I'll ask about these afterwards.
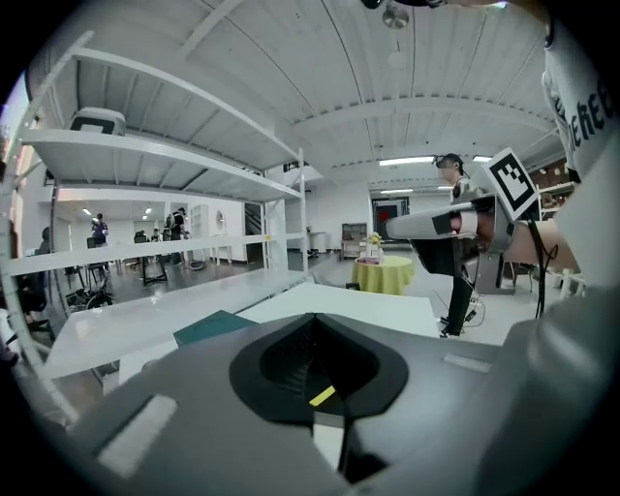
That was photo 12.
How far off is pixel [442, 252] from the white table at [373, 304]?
approx 0.414 m
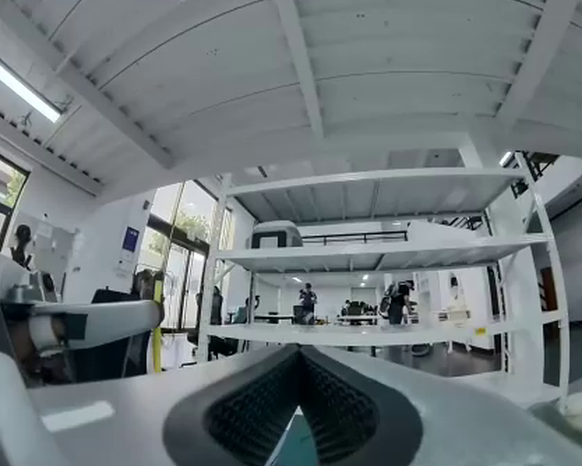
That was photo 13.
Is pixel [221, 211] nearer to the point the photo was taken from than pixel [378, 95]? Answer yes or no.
yes
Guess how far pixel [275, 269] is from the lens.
Depth: 1.545 m.
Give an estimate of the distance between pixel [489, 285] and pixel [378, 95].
Around 3.077 m.
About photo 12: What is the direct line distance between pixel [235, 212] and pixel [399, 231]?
I get 3.919 m.
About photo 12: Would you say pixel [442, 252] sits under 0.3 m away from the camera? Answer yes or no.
yes
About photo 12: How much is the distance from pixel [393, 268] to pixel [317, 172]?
roughly 3.748 m
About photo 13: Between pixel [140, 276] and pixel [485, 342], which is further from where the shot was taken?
Pixel [140, 276] is the more distant one.
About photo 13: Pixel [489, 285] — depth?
2.379 m.
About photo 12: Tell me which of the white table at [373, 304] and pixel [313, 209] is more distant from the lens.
Pixel [313, 209], it's more distant.
